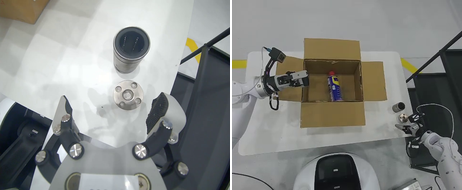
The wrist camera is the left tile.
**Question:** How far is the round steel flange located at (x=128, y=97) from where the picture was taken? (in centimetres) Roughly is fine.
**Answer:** Depth: 17cm.

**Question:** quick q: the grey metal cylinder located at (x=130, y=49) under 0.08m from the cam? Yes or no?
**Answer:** No

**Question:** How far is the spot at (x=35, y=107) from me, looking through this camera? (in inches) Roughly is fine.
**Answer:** It's roughly 7in from the lens.

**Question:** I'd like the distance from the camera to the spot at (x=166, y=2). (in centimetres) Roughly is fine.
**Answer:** 19cm.

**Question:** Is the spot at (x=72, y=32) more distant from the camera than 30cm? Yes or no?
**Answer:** No

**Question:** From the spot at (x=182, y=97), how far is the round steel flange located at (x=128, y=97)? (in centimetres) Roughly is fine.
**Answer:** Estimated: 70cm.

